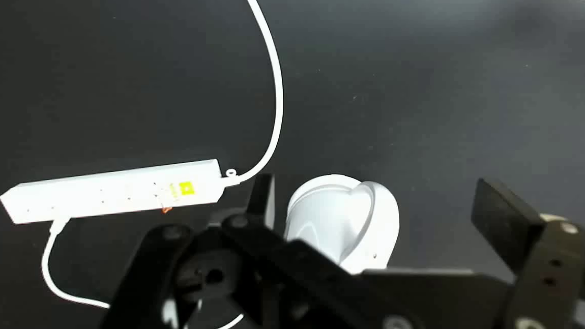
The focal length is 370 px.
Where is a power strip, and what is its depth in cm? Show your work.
Position in the image: (178, 184)
Opposite edges: (109, 172), (115, 213)
Size in pixels = sqrt((115 - 109)^2 + (213 - 172)^2) = 41 px
Actual size: about 6.0 cm
Depth = focal length * actual size / size in pixels = 370 * 6.0 / 41 = 54.1 cm
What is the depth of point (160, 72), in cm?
48.1
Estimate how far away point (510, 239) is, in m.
0.13
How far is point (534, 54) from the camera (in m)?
0.44
